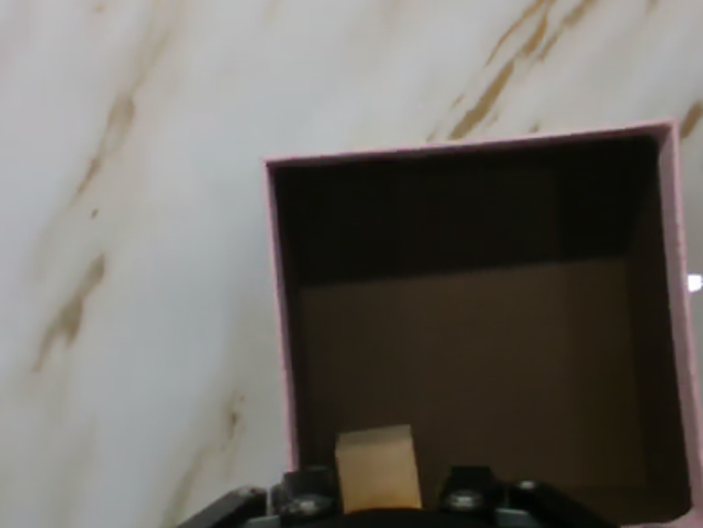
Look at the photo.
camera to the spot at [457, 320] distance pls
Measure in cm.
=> Around 34.6 cm.
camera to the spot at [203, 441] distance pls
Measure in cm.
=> Around 35.4 cm.
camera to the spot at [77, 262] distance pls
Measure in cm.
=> Around 35.7 cm.
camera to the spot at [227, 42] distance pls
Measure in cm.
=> Around 35.4 cm.
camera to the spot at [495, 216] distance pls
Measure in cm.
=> Around 34.5 cm.
